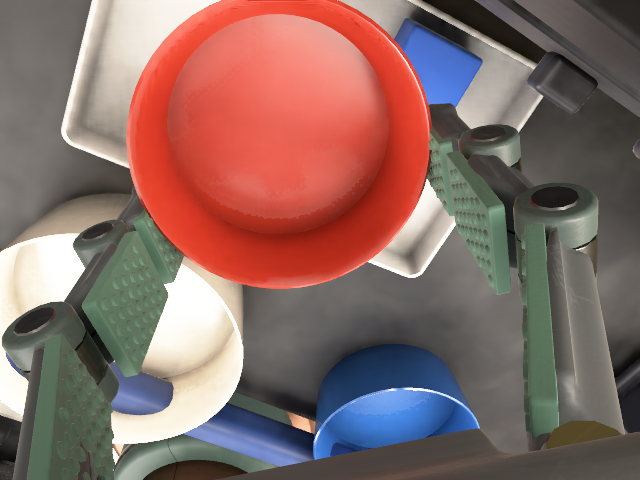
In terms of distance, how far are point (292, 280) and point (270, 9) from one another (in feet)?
0.277

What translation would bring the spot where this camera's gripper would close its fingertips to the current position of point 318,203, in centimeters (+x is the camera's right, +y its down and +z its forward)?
(0.7, 0.1, 2.4)

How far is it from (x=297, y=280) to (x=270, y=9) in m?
0.085

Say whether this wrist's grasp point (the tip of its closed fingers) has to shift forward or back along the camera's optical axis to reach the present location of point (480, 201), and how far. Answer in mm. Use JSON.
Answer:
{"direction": "back", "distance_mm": 54}

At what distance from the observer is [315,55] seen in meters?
0.172

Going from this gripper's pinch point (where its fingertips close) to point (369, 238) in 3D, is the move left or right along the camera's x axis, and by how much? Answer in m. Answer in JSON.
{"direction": "right", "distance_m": 0.024}

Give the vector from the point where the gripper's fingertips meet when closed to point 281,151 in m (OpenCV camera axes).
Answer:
(-0.006, -0.017, 0.014)

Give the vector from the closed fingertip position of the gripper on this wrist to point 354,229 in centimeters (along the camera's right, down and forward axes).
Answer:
(1.9, 1.1, 1.6)

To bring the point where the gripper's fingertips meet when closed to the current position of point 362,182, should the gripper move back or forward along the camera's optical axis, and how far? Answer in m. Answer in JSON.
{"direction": "forward", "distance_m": 0.022}

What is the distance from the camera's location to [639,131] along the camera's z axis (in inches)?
12.31

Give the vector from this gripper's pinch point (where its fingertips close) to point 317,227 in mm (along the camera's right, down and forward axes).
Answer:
(6, 10, 28)

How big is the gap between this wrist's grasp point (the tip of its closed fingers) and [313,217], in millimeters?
27

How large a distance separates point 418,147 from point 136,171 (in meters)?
0.085

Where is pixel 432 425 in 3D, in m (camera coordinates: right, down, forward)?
(0.091, 0.151, 0.424)

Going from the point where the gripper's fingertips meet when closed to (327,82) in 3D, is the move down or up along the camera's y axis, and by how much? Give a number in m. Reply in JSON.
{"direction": "up", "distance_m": 0.038}

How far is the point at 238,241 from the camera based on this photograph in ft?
0.612

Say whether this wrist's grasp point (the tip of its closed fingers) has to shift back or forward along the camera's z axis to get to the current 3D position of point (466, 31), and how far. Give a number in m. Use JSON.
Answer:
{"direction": "forward", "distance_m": 0.084}

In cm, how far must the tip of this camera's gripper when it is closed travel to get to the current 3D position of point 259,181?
2.4

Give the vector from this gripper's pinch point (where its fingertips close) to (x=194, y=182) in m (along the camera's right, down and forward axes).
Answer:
(-0.037, -0.006, 0.016)

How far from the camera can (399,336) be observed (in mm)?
387
